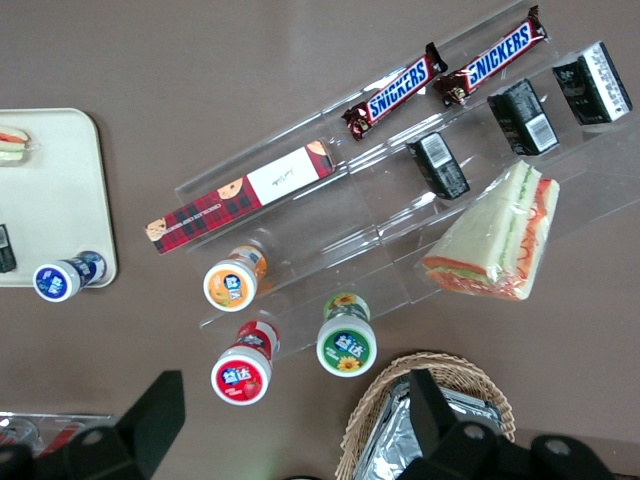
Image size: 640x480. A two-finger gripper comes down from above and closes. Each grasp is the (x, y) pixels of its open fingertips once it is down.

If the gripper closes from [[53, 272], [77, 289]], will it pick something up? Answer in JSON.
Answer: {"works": false, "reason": "too_narrow"}

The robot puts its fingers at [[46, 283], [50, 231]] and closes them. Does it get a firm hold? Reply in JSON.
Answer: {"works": false, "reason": "slips"}

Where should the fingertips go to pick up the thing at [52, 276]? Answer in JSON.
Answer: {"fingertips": [[54, 252], [82, 298]]}

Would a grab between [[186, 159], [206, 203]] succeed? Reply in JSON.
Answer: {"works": false, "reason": "finger_hits_object"}

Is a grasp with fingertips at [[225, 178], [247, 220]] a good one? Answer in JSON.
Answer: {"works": true}

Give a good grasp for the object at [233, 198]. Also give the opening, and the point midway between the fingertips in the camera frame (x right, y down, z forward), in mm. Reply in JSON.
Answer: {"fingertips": [[231, 173], [255, 218]], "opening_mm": 61, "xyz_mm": [-100, -54, 475]}

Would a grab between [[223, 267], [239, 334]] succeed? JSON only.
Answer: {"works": false, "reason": "finger_hits_object"}

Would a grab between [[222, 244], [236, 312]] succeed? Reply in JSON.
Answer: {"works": true}

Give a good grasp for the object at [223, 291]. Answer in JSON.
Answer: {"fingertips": [[210, 256], [262, 299]]}

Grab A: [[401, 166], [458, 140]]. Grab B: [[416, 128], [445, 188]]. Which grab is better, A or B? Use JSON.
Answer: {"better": "A", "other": "finger_hits_object"}

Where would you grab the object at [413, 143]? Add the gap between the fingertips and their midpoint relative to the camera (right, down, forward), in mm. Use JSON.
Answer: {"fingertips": [[413, 177], [457, 152]], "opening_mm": 53, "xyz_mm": [121, -82, 420]}

